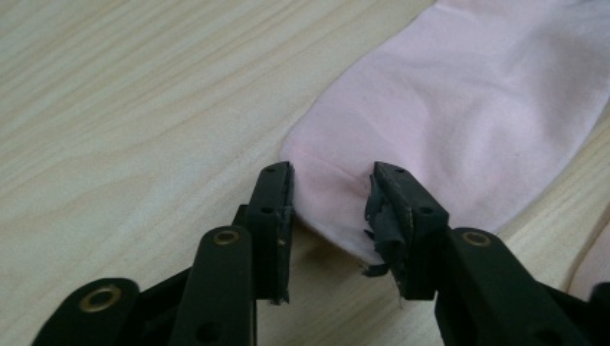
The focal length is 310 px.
From where the picture was taken, point (468,43) is about 130 millimetres away.
From point (127,130) to point (505,198) it is 147 millimetres.
Measured from the camera, point (505,198) is 111 millimetres away.
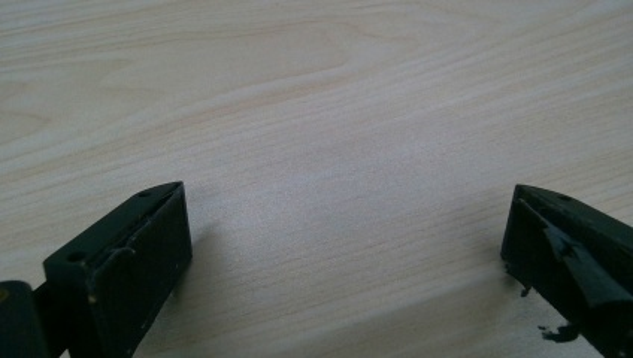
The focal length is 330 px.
From where the picture was taken, point (147,252) is about 69 millimetres away.
From point (329,58) to point (276,17) it is 35 millimetres.
Measured from the camera, point (329,58) is 135 millimetres away.
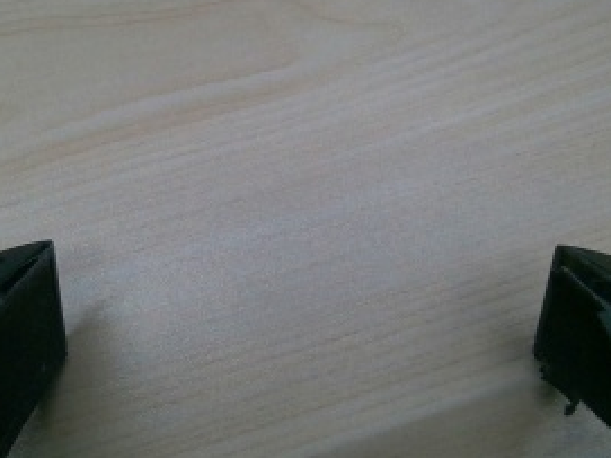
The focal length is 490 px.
From where the picture was taken, point (479,62) is about 141 millimetres away.
From point (370,375) to point (384,125) it is 63 millimetres.
Measured from the camera, point (591,118) is 135 millimetres away.
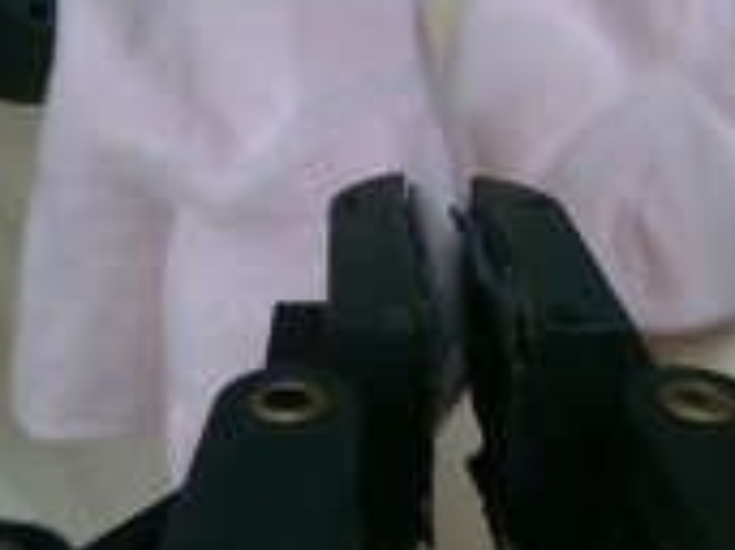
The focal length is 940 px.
From where the picture was taken, point (234,440) is about 66 millimetres away.
From point (487,131) to point (474,15) it is 34 millimetres.
Measured from the camera, point (406,58) is 114 millimetres away.
